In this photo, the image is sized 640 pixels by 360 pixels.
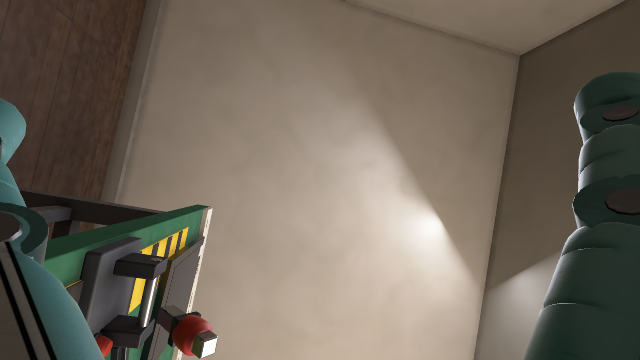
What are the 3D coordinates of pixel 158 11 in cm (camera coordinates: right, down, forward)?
(-97.5, -101.7, 174.6)

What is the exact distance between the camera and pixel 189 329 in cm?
34.3

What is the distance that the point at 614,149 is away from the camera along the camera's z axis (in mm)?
70

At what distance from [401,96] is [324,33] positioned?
684 millimetres

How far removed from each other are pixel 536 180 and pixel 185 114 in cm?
228.0

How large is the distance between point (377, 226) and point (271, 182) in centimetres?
78.2

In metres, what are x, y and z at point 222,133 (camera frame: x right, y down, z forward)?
(-0.617, -0.294, 1.831)

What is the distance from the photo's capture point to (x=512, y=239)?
1.971 meters

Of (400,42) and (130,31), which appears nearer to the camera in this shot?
(130,31)

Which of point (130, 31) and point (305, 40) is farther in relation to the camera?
point (305, 40)

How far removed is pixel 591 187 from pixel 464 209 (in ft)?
7.491

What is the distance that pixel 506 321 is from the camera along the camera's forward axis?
1893mm

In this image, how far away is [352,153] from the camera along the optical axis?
6.481 ft

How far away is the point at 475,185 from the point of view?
2.131 m

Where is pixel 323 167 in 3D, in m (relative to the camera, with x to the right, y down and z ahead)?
(0.023, -0.084, 1.938)

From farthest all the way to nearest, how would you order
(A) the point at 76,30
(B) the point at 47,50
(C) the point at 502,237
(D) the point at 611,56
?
(C) the point at 502,237 > (D) the point at 611,56 > (A) the point at 76,30 > (B) the point at 47,50

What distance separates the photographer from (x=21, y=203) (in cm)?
6.8

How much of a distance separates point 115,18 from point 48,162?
0.801 metres

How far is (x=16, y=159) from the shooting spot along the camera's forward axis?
1076 mm

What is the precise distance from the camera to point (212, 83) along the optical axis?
1828 millimetres

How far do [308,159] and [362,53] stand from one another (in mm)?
833

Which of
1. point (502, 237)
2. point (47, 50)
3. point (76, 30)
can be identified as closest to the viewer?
point (47, 50)
